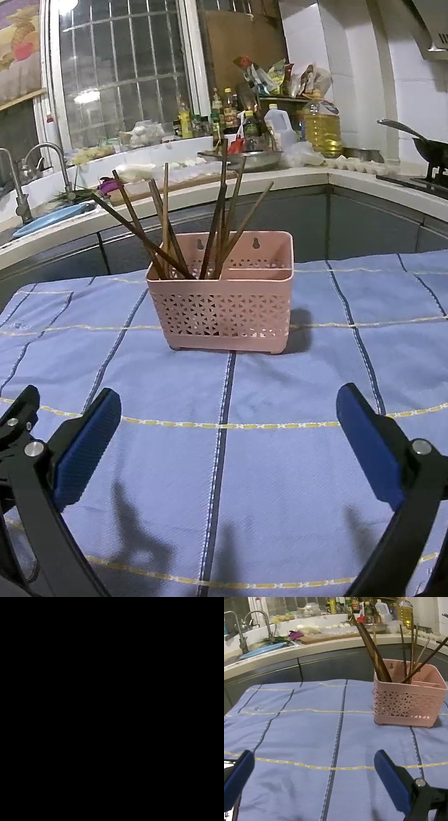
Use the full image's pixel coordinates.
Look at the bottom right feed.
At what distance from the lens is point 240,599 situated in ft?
2.441

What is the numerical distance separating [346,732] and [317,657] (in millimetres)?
467

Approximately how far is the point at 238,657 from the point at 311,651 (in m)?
0.534

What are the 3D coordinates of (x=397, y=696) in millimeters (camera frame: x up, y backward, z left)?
(26, -270, -122)

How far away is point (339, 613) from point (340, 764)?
1242 millimetres

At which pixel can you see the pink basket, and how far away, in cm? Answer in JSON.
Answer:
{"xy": [408, 703], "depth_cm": 27.3}

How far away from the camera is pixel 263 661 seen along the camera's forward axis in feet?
1.840

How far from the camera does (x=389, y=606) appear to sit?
97.2cm

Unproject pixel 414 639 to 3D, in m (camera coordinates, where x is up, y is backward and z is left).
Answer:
(0.154, -0.270, -0.183)

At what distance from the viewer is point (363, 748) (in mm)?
268

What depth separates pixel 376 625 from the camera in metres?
0.881

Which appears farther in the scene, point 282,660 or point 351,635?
point 351,635

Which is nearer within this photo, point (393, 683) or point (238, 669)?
point (393, 683)

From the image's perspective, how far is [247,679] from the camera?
0.572 m

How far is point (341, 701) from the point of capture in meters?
0.398

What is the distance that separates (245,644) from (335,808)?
1015 mm

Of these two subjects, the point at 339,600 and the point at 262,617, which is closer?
the point at 262,617

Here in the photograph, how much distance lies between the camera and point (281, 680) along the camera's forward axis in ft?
2.102
